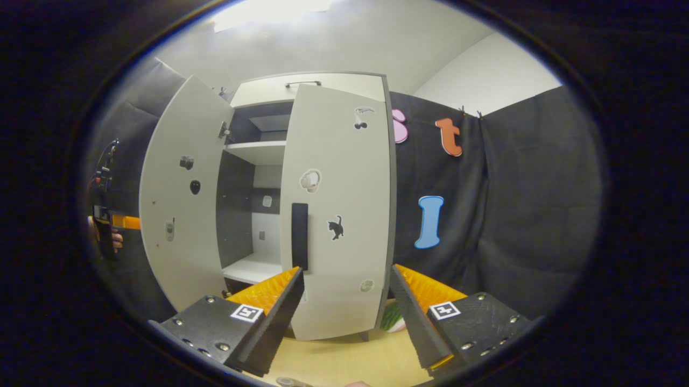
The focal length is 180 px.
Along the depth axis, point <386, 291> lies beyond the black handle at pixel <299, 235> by 5.8 cm.
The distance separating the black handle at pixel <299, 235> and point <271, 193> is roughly 41.8 cm.
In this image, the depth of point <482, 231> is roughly 81.2 cm.
